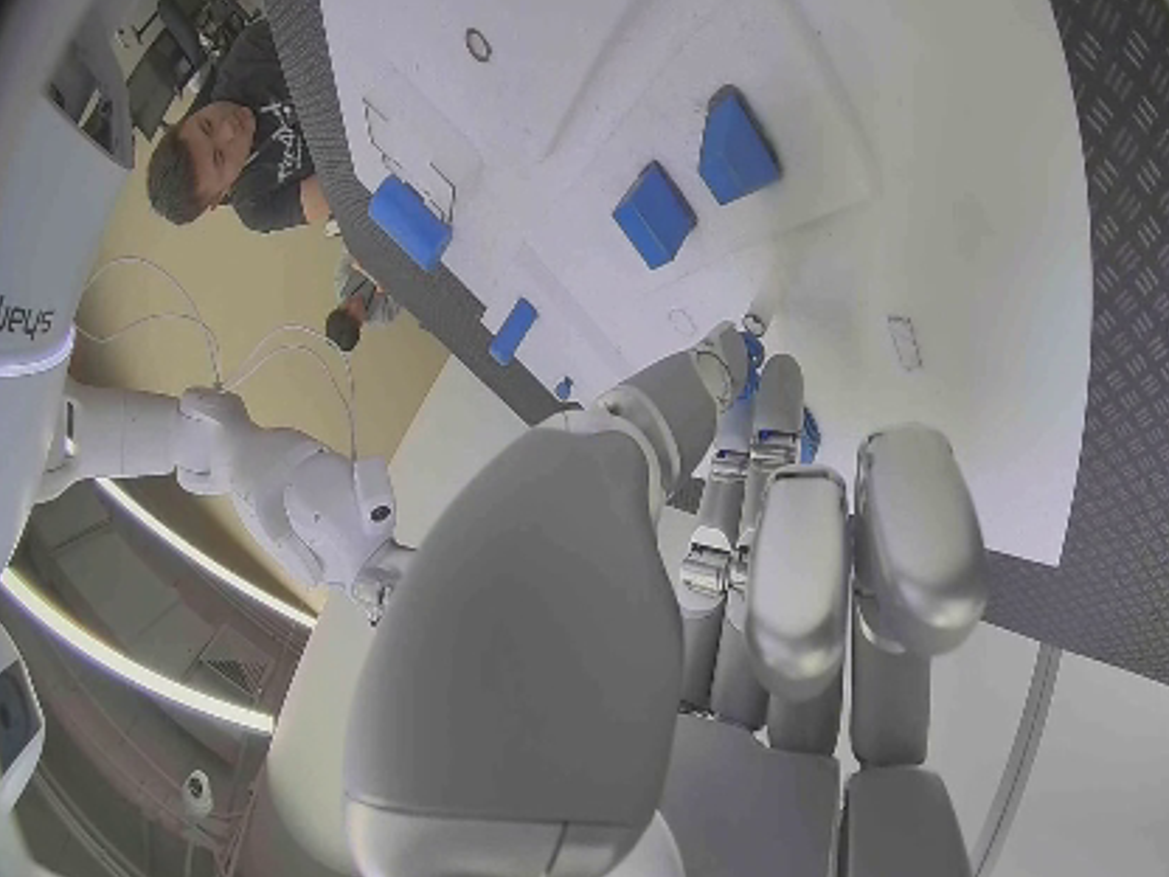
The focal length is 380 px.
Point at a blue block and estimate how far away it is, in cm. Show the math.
Position in the image: (653, 215)
Edge pixels: (633, 185), (678, 250)
Size in the image = √((678 - 633)² + (250 - 185)²) = 79 px
True size ≈ 2.2 cm
Distance = focal length · true size / size in the image = 380 · 2.2 / 79 = 10.6 cm
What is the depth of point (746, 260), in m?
0.12
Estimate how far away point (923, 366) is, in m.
0.11
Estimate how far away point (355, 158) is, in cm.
22.3
